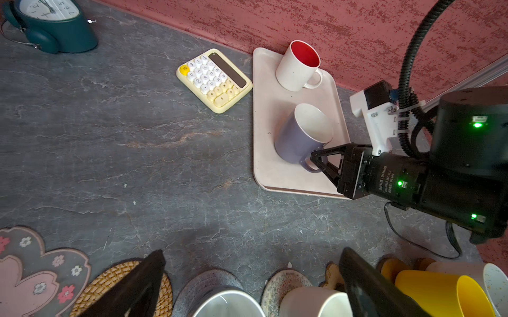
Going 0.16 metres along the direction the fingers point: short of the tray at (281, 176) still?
Yes.
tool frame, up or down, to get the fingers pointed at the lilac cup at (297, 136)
Down.
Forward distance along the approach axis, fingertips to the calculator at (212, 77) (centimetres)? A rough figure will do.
Approx. 35 centimetres.
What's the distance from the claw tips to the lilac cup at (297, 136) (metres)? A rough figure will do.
Approx. 0.26 metres.
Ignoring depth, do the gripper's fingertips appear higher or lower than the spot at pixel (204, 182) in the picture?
Lower.
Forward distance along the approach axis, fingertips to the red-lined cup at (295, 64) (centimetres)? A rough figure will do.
Approx. 40 centimetres.
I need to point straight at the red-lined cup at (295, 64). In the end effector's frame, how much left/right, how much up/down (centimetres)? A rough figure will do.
11 centimetres right / 8 centimetres up.
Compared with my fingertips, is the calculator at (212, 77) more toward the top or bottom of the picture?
Top.
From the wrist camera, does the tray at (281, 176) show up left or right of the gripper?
Right.
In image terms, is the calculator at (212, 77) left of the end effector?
Yes.
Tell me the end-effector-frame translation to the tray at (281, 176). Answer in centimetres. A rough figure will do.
6 centimetres right / 11 centimetres down / 25 centimetres forward.
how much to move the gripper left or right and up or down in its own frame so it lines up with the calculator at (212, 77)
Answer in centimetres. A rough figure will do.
8 centimetres left / 6 centimetres up.
